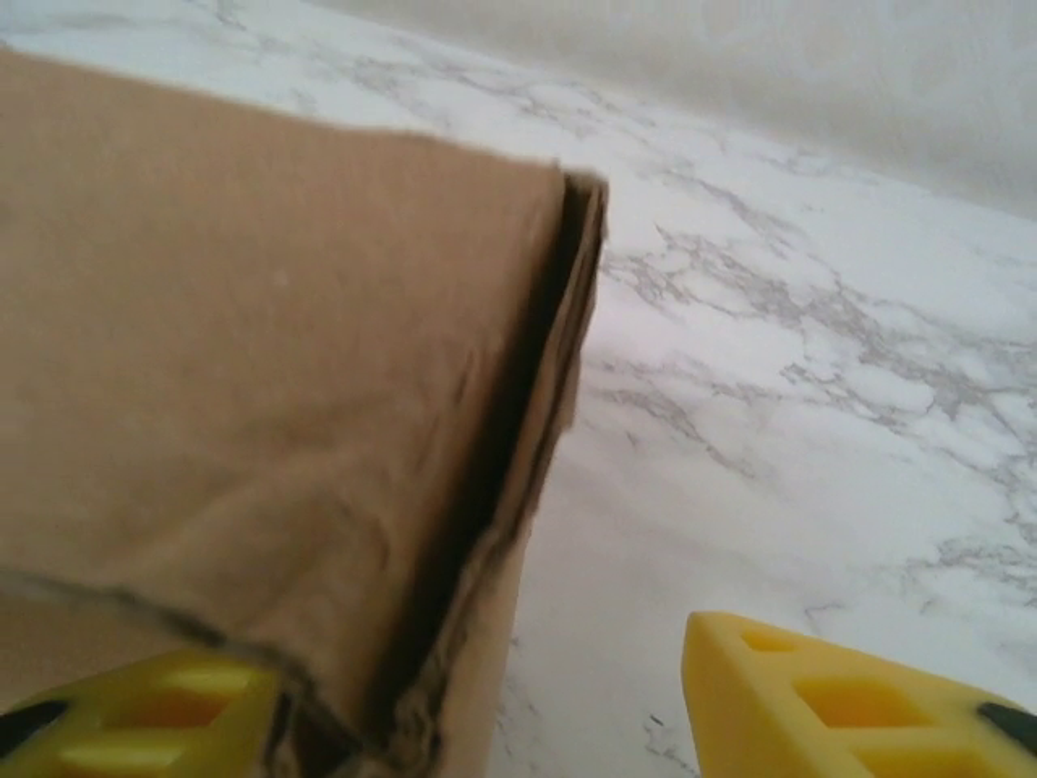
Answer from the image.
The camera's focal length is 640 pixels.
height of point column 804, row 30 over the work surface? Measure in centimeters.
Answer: approximately 5.4 cm
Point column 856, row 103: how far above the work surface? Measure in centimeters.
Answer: approximately 2.3 cm
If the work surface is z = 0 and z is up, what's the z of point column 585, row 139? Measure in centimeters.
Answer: approximately 0.0 cm
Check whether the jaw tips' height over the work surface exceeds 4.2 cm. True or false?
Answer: true
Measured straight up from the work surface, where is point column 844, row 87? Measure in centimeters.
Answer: approximately 3.0 cm
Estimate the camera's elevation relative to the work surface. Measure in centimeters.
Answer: approximately 19.3 cm
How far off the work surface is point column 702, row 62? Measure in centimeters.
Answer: approximately 2.1 cm
